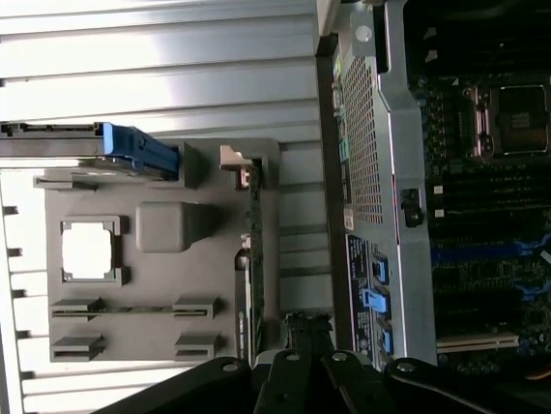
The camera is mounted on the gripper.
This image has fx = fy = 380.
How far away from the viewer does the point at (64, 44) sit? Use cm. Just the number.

36.6

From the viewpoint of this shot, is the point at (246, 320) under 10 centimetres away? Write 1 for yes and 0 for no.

0

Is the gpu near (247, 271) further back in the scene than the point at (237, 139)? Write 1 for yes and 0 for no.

0

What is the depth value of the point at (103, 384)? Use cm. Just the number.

36.5

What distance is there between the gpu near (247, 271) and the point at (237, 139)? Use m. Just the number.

0.134

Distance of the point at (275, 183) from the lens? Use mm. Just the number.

356

